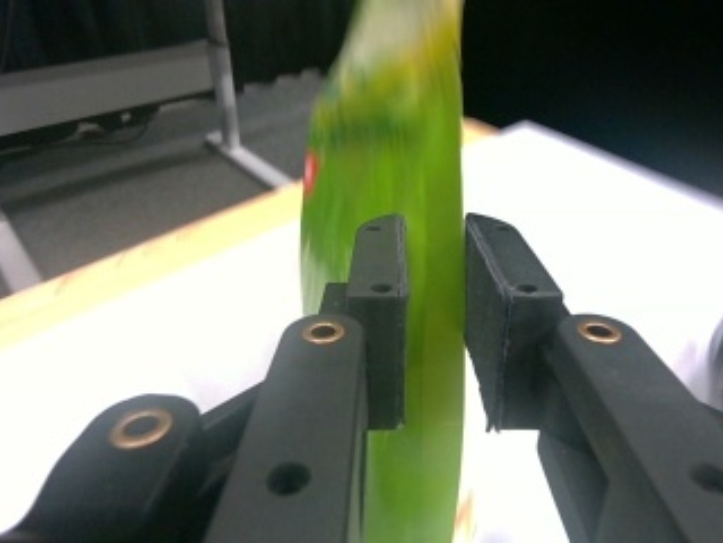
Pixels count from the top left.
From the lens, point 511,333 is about 8.0 centimetres away.
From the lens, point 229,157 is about 183.9 centimetres away.
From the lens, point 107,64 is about 151.7 centimetres away.
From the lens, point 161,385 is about 27.0 centimetres away.
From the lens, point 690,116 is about 93.2 centimetres away.
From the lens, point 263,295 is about 33.0 centimetres away.
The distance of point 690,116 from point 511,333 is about 111.2 centimetres.
